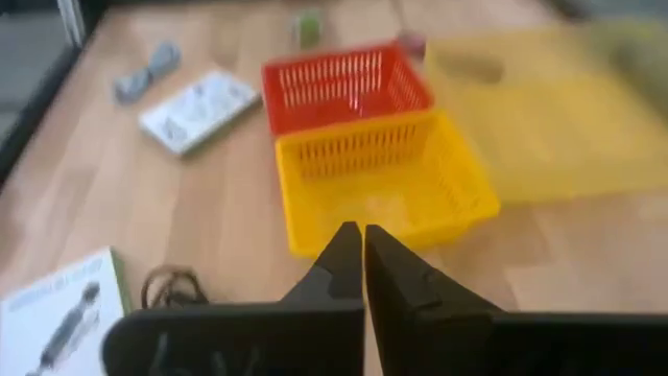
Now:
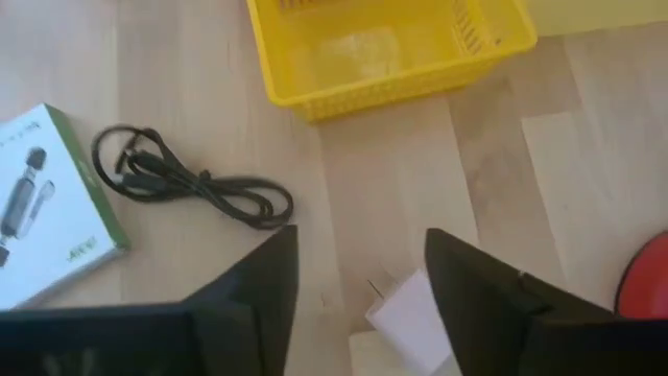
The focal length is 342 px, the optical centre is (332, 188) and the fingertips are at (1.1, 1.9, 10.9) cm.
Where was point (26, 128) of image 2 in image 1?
[90, 267]
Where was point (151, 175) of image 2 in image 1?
[183, 311]
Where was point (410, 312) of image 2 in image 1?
out of view
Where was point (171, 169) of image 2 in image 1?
[200, 305]
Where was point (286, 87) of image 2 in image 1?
[305, 239]
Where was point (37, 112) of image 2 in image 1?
[102, 253]
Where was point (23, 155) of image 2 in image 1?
[81, 288]
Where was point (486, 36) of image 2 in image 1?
[464, 202]
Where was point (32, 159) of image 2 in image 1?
[88, 292]
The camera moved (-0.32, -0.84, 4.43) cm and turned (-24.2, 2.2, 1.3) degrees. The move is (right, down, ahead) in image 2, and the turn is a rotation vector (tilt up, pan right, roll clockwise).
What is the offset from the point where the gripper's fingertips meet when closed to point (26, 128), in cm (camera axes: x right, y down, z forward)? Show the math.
Same point in image 1: (90, 267)
Lens distortion: small
With the camera's turn undone = (90, 267) rotated by (24.2, -2.2, -1.3) degrees = (73, 126)
Shift in x = 73 - 26 = 47 px
Pixels from centre = 73 - 332 = -259 px
Depth = (focal length * move right - pixels from centre * move ahead) / shift = (342 * (-0.32) - (-259) * 4.43) / 47 = (-109.44 - (-1147.37)) / 47 = 1037.93 / 47 = 22.1 cm
Right of the camera ≈ -20.0 cm
Down from the camera ≈ -3.9 cm
Offset = (right, down, depth) - fingertips = (-20.0, -3.9, 22.1) - (1.1, 1.9, 10.9) = (-21.1, -5.8, 11.2) cm
Would the fingertips close on that exact spot? no
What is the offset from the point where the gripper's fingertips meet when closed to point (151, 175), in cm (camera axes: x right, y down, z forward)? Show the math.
Same point in image 1: (183, 311)
Lens distortion: small
With the camera's turn undone = (183, 311) rotated by (24.2, -2.2, -1.3) degrees = (177, 166)
Shift in x = 177 - 151 = 26 px
Pixels from centre = 177 - 332 = -155 px
Depth = (focal length * move right - pixels from centre * move ahead) / shift = (342 * (-0.32) - (-155) * 4.43) / 26 = (-109.44 - (-686.65)) / 26 = 577.21 / 26 = 22.2 cm
Right of the camera = (x - centre x) * depth / focal length = (151 - 332) * 22.2 / 342 = -11.7 cm
Down from the camera = (y - centre y) * depth / focal length = (175 - 188) * 22.2 / 342 = -0.8 cm
Offset = (right, down, depth) - fingertips = (-11.7, -0.8, 22.2) - (1.1, 1.9, 10.9) = (-12.8, -2.7, 11.3) cm
Would the fingertips close on that exact spot? no
